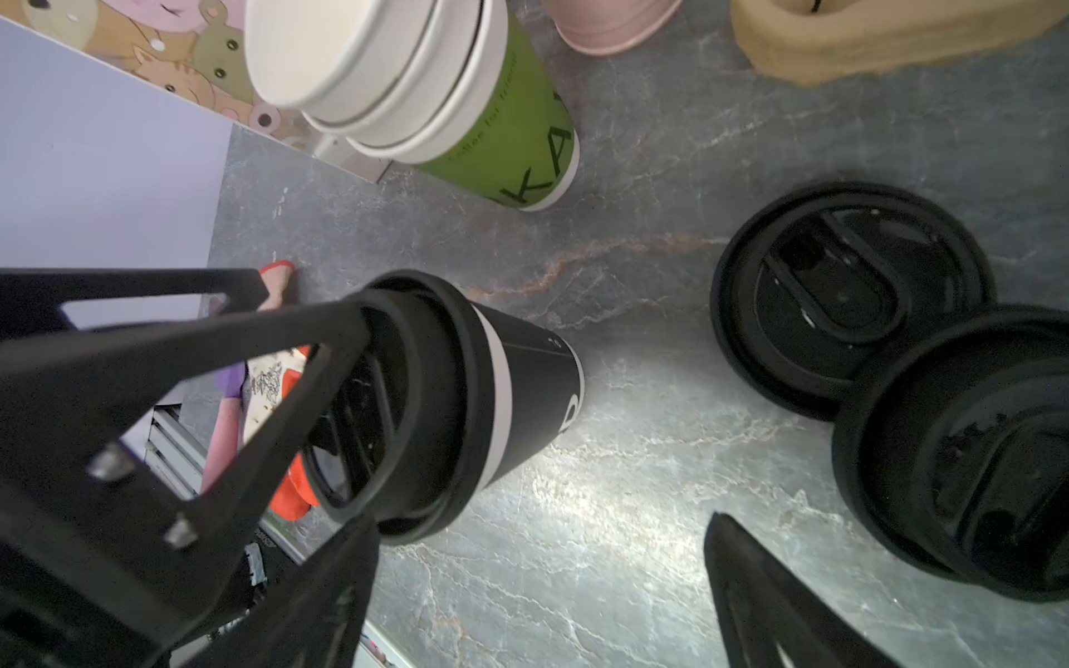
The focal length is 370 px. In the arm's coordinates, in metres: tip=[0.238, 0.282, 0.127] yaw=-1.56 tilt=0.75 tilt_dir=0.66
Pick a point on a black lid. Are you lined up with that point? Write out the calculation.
Black lid: at (952, 423)
Going straight down, the gripper lands at: (649, 453)
Offset right in the picture ≈ 0.098 m
Offset up in the picture ≈ 0.026 m
Picture right, in the arm's axes = (cos(yaw), sin(yaw)) = (cos(-1.56), sin(-1.56)) = (0.011, -1.000)
Picture up, in the arm's axes = (-sin(yaw), cos(yaw)) = (1.000, 0.011)
Move = offset right * picture right + offset up * picture up = 0.098 * (0.011, -1.000) + 0.026 * (1.000, 0.011) = (0.027, -0.098) m
Target = tip + move = (0.238, 0.282) + (0.027, -0.098) = (0.265, 0.184) m
Distance to move = sqrt(0.027^2 + (-0.098)^2) = 0.102 m
Lined up (within 0.02 m)? 0.102 >= 0.02, so no
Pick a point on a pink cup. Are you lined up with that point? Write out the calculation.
Pink cup: at (599, 26)
Going straight down, the gripper lands at: (649, 453)
Offset right in the picture ≈ -0.016 m
Offset up in the picture ≈ 0.215 m
Picture right, in the arm's axes = (cos(yaw), sin(yaw)) = (cos(-1.56), sin(-1.56)) = (0.011, -1.000)
Picture up, in the arm's axes = (-sin(yaw), cos(yaw)) = (1.000, 0.011)
Move = offset right * picture right + offset up * picture up = -0.016 * (0.011, -1.000) + 0.215 * (1.000, 0.011) = (0.215, 0.018) m
Target = tip + move = (0.238, 0.282) + (0.215, 0.018) = (0.453, 0.300) m
Distance to move = sqrt(0.215^2 + 0.018^2) = 0.216 m
Lined up (within 0.02 m)? 0.216 >= 0.02, so no
